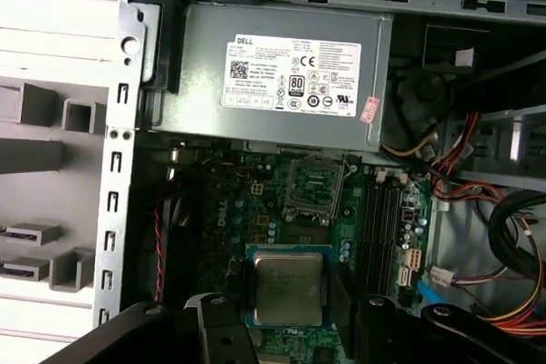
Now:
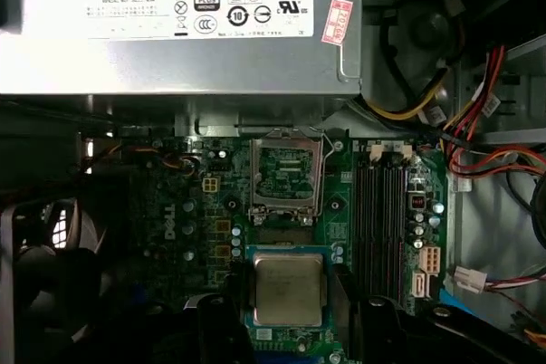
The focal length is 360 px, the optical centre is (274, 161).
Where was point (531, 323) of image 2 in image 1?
[482, 311]
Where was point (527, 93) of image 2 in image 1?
[497, 142]
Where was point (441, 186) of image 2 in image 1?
[426, 205]
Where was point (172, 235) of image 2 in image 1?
[223, 223]
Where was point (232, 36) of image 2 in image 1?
[308, 112]
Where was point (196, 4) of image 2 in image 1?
[290, 92]
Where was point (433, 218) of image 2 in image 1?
[418, 228]
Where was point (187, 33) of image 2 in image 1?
[283, 108]
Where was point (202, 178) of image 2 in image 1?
[251, 184]
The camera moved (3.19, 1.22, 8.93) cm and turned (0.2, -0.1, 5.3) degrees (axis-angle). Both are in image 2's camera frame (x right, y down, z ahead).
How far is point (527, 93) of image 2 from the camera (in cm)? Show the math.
In image 1: (497, 142)
Lens distortion: small
Without the rotation = (497, 142) rotated by (-0.2, 0.1, -5.3) degrees = (495, 123)
Parallax in x = 495 − 527 = -32 px
Pixels from centre = 495 − 274 = 221 px
Depth = (focal length × move right − pixels from centre × move ahead) / parallax = (360 × 3.19 − 221 × 8.93) / (-32) = (1148.4 − 1973.53) / (-32) = -825.13 / (-32) = 25.8 cm
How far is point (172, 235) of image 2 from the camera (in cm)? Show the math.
In image 1: (223, 223)
Lens distortion: small
Without the rotation = (223, 223) rotated by (-0.2, 0.1, -5.3) degrees = (230, 229)
Parallax in x = 230 − 172 = 58 px
Pixels from centre = 230 − 274 = -44 px
Depth = (focal length × move right − pixels from centre × move ahead) / parallax = (360 × 3.19 − (-44) × 8.93) / 58 = (1148.4 − (-392.92)) / 58 = 1541.32 / 58 = 26.6 cm
